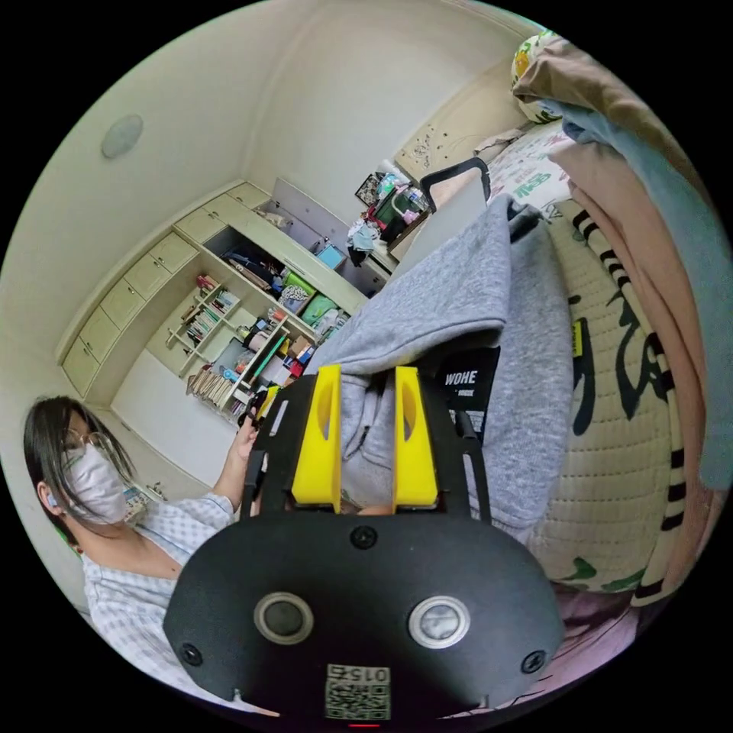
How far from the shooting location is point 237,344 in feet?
8.085

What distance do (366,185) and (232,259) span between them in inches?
76.02

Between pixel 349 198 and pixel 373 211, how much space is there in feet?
2.164

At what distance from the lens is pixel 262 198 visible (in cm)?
243.2

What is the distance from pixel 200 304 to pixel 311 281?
1565mm

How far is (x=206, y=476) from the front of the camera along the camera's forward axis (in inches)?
82.04

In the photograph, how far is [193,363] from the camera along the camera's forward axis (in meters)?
2.274

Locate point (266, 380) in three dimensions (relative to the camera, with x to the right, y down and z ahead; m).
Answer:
(-1.206, 0.127, 2.443)

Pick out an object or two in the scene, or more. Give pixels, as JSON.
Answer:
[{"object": "black tag", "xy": [467, 382]}]

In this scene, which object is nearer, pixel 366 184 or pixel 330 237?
pixel 366 184

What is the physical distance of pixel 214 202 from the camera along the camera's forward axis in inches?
79.23

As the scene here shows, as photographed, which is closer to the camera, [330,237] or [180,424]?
[180,424]

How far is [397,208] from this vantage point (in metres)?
1.815

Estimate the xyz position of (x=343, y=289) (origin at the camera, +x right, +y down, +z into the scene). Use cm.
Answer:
(-31.9, -113.2, 286.3)

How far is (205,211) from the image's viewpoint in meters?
1.959

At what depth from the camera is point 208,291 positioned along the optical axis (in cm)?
242.2

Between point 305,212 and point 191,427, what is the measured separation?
3.400 metres
